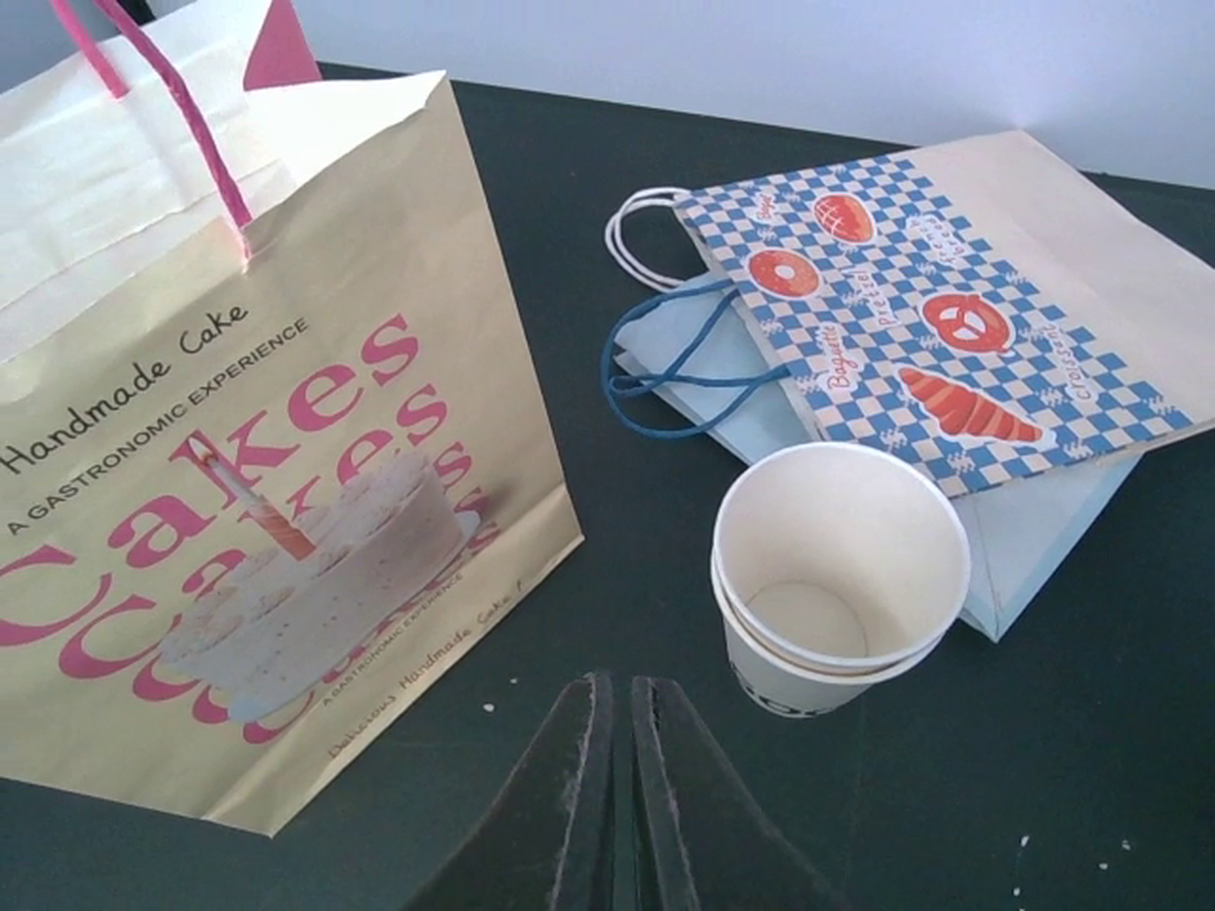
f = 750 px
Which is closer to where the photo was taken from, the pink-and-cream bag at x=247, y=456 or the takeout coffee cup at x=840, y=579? pink-and-cream bag
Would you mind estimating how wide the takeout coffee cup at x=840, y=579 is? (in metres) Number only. 0.092
